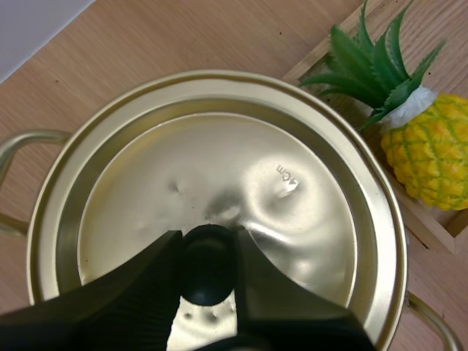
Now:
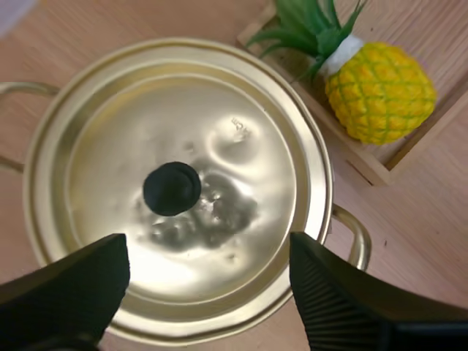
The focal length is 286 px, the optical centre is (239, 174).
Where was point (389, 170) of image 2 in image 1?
[453, 236]
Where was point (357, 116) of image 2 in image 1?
[426, 178]
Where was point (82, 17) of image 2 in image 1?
[110, 49]
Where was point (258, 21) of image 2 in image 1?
[306, 61]
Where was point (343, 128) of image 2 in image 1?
[401, 185]
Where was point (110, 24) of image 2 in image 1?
[139, 57]
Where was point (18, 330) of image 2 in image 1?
on the gripper
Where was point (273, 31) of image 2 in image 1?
[326, 75]
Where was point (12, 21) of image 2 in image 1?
[36, 52]
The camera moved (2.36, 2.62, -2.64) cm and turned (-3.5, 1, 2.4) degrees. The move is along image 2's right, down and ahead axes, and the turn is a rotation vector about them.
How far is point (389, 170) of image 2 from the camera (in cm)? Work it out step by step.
Same point in image 1: (453, 236)
Lens distortion: small
With the camera's turn undone = (453, 236) rotated by (3.5, -1, -2.4) degrees = (445, 209)
Parallax in x = 445 - 389 = 56 px
Pixels from centre = 445 - 239 = 206 px
Depth = (focal length * move right - pixels from centre * move ahead) / parallax = (286 * 2.36 - 206 * (-2.64)) / 56 = (674.96 - (-543.84)) / 56 = 1218.8 / 56 = 21.8 cm
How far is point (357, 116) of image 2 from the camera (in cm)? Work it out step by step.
Same point in image 1: (426, 178)
Lens distortion: small
With the camera's turn undone = (426, 178) rotated by (3.5, -1, -2.4) degrees = (419, 153)
Parallax in x = 419 - 357 = 62 px
Pixels from centre = 419 - 239 = 180 px
Depth = (focal length * move right - pixels from centre * move ahead) / parallax = (286 * 2.36 - 180 * (-2.64)) / 62 = (674.96 - (-475.2)) / 62 = 1150.16 / 62 = 18.6 cm
